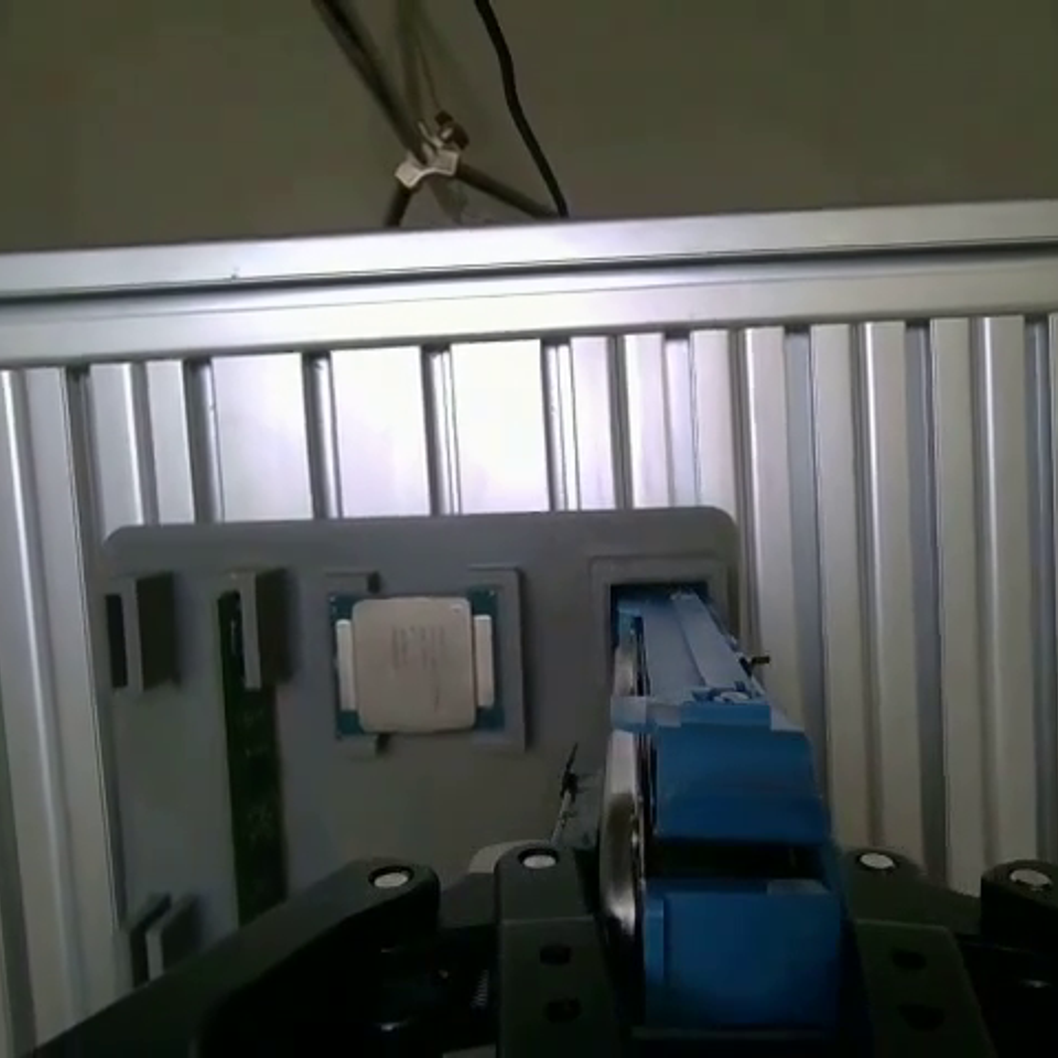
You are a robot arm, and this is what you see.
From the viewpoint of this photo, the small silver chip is 26.7 cm away.
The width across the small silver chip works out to 3.8 cm.
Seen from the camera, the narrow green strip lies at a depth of 26.3 cm.
